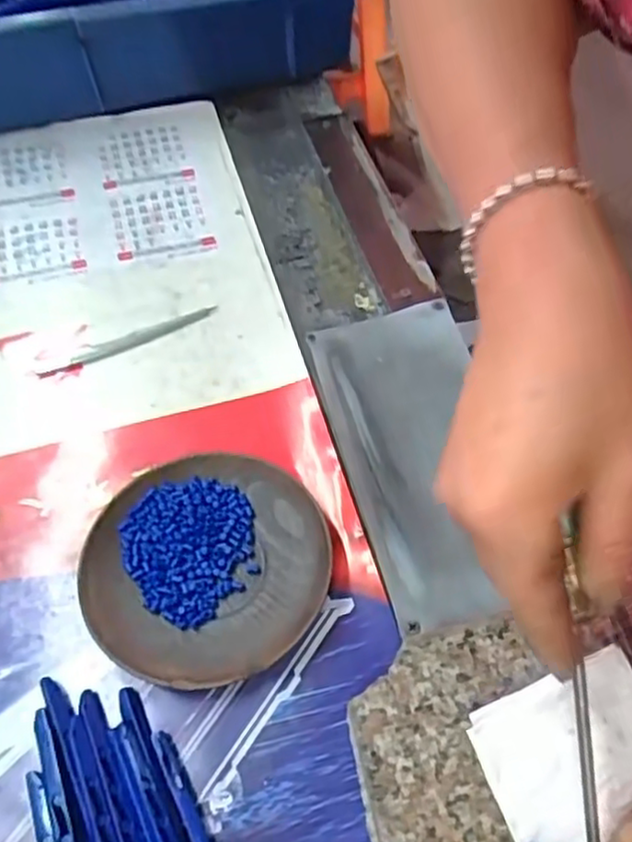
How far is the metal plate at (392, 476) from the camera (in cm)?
37.2
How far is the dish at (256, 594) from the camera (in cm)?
32.7
